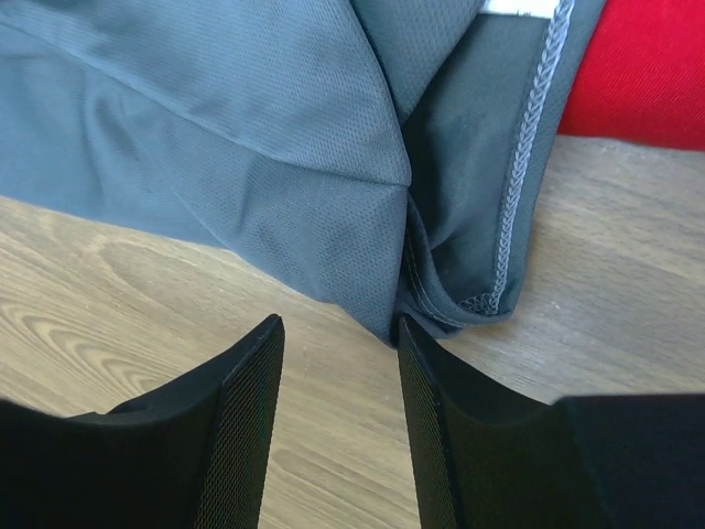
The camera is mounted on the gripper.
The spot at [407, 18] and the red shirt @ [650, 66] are six centimetres apart.
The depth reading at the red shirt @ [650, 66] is ten centimetres.
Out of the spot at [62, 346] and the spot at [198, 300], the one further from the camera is the spot at [62, 346].
